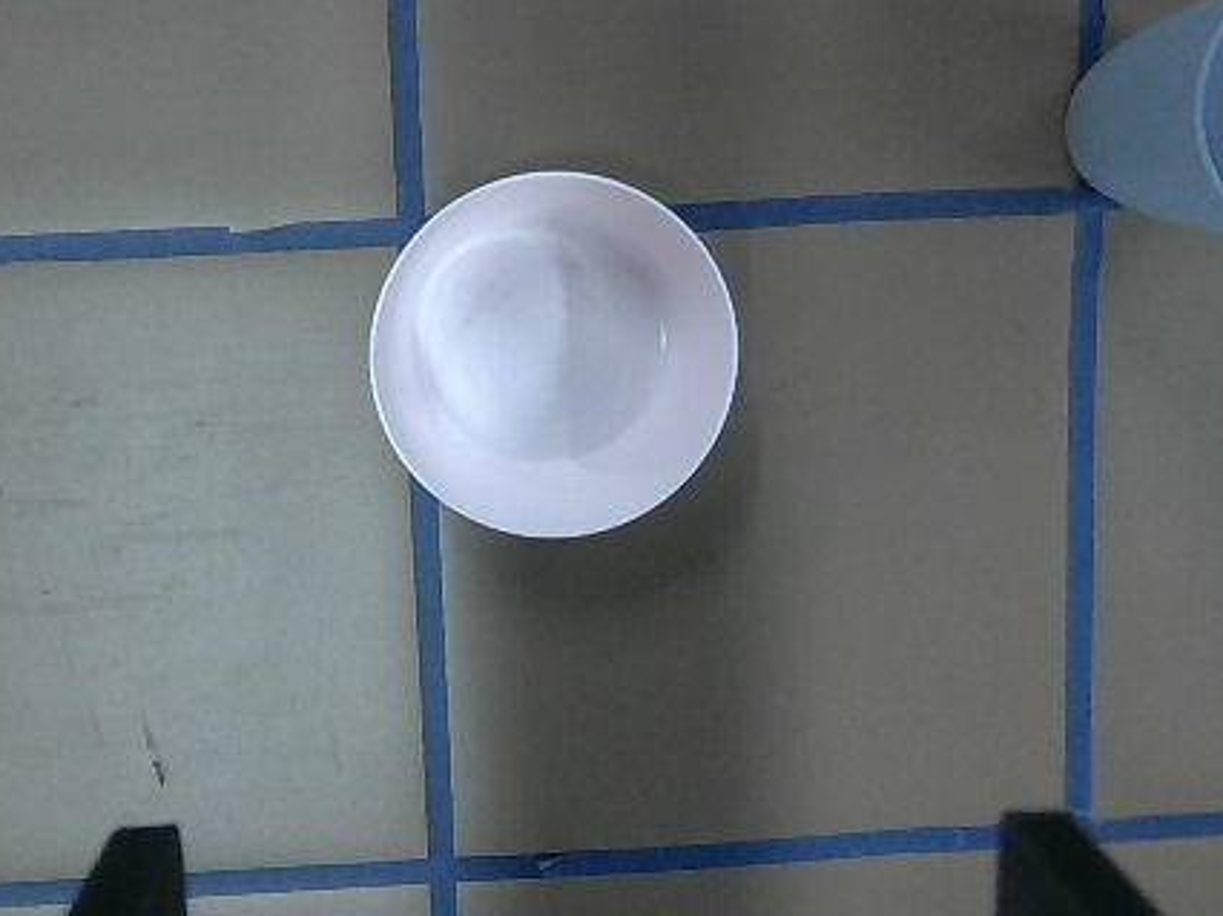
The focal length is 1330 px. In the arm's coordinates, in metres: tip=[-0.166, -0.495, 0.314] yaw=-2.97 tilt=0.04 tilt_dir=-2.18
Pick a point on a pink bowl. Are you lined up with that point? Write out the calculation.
Pink bowl: at (552, 357)
Going straight down, the gripper lands at: (494, 459)
Gap right in the image ≈ 0.021 m
Gap up in the image ≈ 0.035 m
Image right, in the arm's axes = (cos(yaw), sin(yaw)) = (cos(-2.97), sin(-2.97)) = (-0.985, -0.171)
Image up, in the arm's axes = (-sin(yaw), cos(yaw)) = (0.171, -0.985)
Move = gap right * image right + gap up * image up = 0.021 * (-0.985, -0.171) + 0.035 * (0.171, -0.985) = (-0.015, -0.038) m
Target = tip + move = (-0.166, -0.495) + (-0.015, -0.038) = (-0.181, -0.533) m
Length of the move = sqrt((-0.015)^2 + (-0.038)^2) = 0.041 m
Lined up (within 0.02 m)? 0.041 >= 0.02, so no
